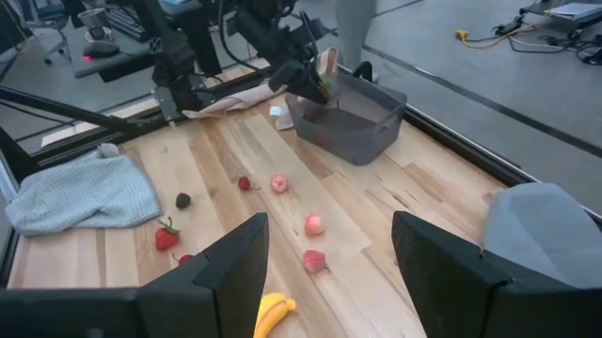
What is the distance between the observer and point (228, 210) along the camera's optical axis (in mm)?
502

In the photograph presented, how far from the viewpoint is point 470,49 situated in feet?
8.589

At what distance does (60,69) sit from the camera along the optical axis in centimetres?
345.8

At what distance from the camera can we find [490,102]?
2055 millimetres

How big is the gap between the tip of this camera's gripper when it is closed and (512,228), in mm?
350

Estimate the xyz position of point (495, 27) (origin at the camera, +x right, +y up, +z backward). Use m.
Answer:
(1.801, 1.346, -2.828)

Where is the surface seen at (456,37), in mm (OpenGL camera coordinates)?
(1431, 1250, -2814)

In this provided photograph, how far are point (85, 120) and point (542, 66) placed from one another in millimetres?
2899

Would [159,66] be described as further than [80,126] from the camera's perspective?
No

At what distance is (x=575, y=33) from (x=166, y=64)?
3342 millimetres

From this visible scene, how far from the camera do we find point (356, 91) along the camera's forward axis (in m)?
0.664

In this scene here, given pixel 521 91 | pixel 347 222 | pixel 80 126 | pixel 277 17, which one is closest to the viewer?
pixel 347 222

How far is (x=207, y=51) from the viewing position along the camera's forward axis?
1072 mm

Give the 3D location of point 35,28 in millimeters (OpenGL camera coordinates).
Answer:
(-3381, 1814, -3844)

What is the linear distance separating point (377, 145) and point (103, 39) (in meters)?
1.071

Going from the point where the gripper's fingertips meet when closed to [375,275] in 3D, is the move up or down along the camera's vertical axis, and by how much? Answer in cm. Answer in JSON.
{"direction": "down", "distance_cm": 11.3}

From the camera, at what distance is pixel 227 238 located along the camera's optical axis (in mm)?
83

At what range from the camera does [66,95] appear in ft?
9.536

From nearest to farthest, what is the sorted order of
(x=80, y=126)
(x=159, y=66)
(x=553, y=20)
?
1. (x=159, y=66)
2. (x=80, y=126)
3. (x=553, y=20)

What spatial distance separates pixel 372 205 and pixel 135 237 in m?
0.379

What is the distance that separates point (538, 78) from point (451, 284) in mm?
2772

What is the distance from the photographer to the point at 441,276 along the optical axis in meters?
0.074

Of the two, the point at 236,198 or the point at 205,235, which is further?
the point at 236,198

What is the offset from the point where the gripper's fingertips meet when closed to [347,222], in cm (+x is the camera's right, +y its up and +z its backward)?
(5.6, -5.7, -34.2)

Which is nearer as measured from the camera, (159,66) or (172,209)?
(172,209)

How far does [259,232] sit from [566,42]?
341.9cm

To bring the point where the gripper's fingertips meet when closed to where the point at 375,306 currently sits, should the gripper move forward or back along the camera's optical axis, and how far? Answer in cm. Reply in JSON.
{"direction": "forward", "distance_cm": 25.0}
